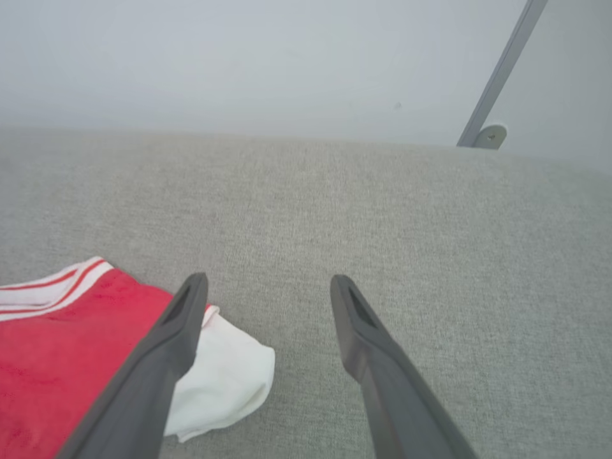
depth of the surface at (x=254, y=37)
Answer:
Roughly 37.8 centimetres.
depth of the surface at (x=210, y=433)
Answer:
Roughly 15.6 centimetres.
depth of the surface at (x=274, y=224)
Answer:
Roughly 24.1 centimetres.
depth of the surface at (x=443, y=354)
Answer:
Roughly 19.3 centimetres.
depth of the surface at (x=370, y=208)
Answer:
Roughly 26.1 centimetres.
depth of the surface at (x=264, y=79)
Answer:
Roughly 41.9 centimetres.
